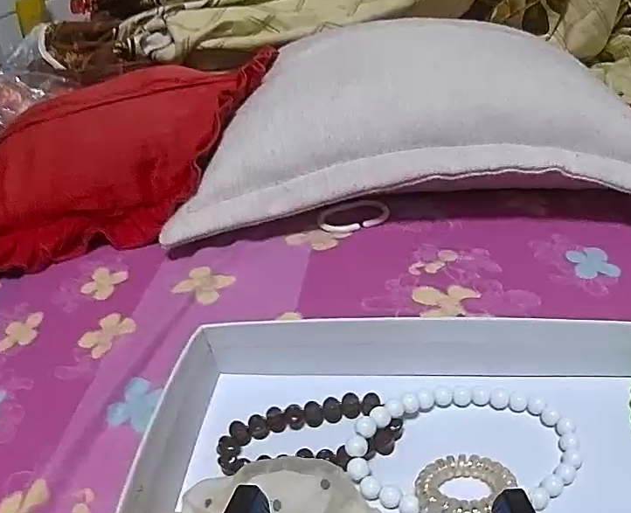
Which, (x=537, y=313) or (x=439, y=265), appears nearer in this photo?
(x=537, y=313)

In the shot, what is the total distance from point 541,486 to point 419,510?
0.177ft

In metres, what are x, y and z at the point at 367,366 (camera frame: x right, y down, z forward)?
(0.026, 0.055, 0.263)

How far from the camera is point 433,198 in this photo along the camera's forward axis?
0.42 metres

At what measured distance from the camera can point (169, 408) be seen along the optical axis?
230mm

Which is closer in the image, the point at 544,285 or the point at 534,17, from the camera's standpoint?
the point at 544,285

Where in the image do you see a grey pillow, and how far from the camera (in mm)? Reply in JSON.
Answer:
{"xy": [438, 135], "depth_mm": 361}

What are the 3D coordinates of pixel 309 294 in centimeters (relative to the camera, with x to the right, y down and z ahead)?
(-0.3, 2.4, 33.3)

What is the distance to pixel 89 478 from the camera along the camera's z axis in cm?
23.0

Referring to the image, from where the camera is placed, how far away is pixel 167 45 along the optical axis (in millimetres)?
768

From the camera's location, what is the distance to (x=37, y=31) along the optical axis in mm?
823

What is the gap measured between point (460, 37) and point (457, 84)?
88 mm

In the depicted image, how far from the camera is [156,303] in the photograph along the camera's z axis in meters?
0.34

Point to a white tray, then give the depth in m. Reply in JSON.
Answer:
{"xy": [473, 332], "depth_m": 0.247}

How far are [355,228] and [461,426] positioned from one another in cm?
18.8

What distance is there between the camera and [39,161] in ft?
1.43

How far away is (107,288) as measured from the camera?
1.219ft

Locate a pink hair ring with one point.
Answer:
[355,216]

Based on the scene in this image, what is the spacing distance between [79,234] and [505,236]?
1.104 feet

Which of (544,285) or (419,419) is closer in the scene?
(419,419)
